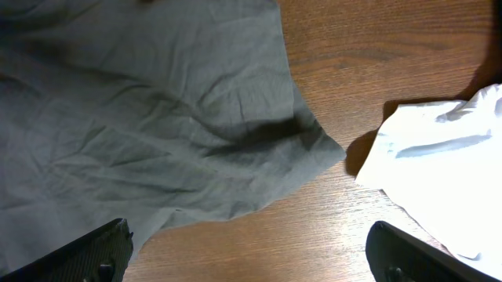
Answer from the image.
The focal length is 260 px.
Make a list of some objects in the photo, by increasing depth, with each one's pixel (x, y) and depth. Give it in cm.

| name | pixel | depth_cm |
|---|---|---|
| white cloth | [441, 162] | 24.4 |
| gray cloth | [157, 115] | 24.7 |

